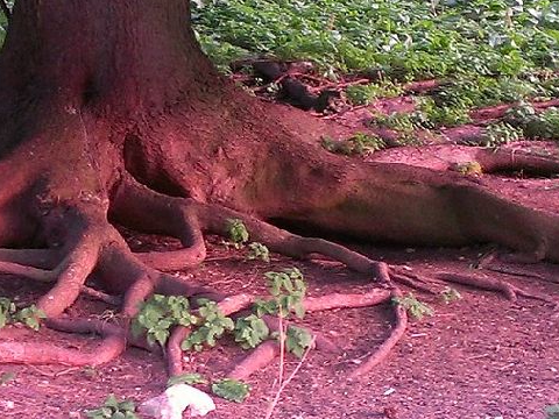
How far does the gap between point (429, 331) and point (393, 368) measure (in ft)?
1.37

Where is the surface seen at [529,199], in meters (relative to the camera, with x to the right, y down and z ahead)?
(0.97, -0.04, 6.44)

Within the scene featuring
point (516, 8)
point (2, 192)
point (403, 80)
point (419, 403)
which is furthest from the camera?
point (516, 8)

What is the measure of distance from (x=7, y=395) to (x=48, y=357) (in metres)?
0.28

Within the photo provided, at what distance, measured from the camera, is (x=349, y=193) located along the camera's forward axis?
6265 millimetres

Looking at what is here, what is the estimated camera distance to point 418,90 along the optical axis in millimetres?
8883

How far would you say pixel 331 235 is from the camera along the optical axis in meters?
6.36

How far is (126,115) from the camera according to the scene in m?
6.29

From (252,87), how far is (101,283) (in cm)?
353

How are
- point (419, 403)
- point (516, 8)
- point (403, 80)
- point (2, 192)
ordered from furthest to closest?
point (516, 8), point (403, 80), point (2, 192), point (419, 403)

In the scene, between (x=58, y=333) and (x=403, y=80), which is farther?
(x=403, y=80)

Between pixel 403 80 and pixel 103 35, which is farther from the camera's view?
pixel 403 80

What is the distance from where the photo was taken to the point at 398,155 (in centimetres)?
740

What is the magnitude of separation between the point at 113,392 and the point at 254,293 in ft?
3.22

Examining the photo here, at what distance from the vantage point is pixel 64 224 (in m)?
5.69

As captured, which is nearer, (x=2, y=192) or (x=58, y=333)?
(x=58, y=333)

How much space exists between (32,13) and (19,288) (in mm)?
1500

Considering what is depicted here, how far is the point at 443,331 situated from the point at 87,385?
1.23 meters

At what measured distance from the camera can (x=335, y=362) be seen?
15.5 feet

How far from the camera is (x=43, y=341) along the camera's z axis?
4.70 metres

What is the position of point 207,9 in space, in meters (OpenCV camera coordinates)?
(-0.49, -1.37, 11.00)

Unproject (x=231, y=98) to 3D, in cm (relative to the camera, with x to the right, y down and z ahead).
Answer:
(-20, -46, 667)

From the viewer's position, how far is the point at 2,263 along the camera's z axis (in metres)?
5.37
